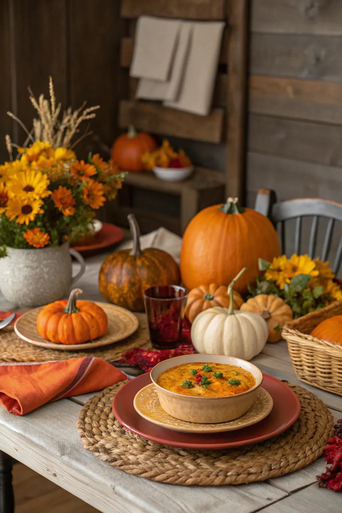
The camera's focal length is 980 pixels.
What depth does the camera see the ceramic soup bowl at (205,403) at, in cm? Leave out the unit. 142.5
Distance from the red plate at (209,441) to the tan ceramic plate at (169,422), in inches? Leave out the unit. 2.6
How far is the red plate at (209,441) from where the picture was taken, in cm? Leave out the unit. 144.7
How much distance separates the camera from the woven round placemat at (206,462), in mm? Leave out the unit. 1422
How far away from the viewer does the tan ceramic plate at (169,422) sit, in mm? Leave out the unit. 1450
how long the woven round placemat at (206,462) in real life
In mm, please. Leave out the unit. 354
